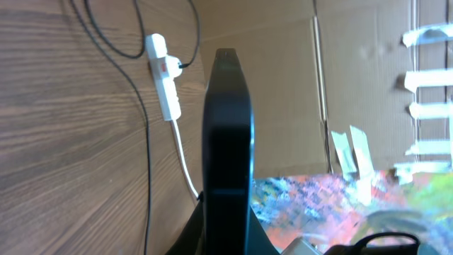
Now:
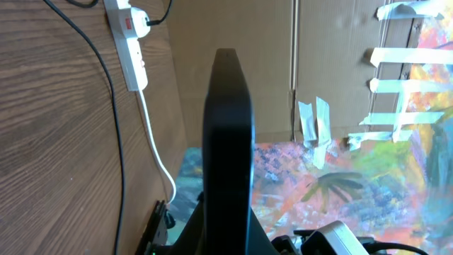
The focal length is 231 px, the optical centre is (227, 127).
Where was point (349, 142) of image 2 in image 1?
[397, 174]
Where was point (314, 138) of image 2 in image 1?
[354, 170]
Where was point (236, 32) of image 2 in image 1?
[263, 71]
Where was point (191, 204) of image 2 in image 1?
hidden
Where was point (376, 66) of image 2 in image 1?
[413, 91]
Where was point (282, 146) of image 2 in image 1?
[320, 179]
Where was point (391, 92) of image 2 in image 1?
[439, 117]
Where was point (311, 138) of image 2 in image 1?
[351, 170]
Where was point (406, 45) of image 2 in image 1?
[445, 67]
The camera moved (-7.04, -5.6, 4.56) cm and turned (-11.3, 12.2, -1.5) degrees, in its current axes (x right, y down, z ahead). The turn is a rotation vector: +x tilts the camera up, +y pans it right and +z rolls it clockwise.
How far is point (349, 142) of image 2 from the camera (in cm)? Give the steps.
Match in image 1: (397, 174)
Lens distortion: small
Corrected for the turn = (397, 174) rotated by (11.3, -12.2, 1.5) degrees = (328, 128)
Shift in x = 328 - 349 = -21 px
Pixels from centre = 328 - 227 = 101 px
Depth = (focal length * move right - pixels from centre * move ahead) / shift = (231 * (-7.04) - 101 * 4.56) / (-21) = (-1626.24 - 460.56) / (-21) = -2086.8 / (-21) = 99.4 cm
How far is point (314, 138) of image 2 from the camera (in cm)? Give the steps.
Match in image 1: (354, 170)
Lens distortion: small
Corrected for the turn = (354, 170) rotated by (11.3, -12.2, 1.5) degrees = (294, 125)
Shift in x = 294 - 314 = -20 px
Pixels from centre = 294 - 227 = 67 px
Depth = (focal length * move right - pixels from centre * move ahead) / shift = (231 * (-7.04) - 67 * 4.56) / (-20) = (-1626.24 - 305.52) / (-20) = -1931.76 / (-20) = 96.6 cm
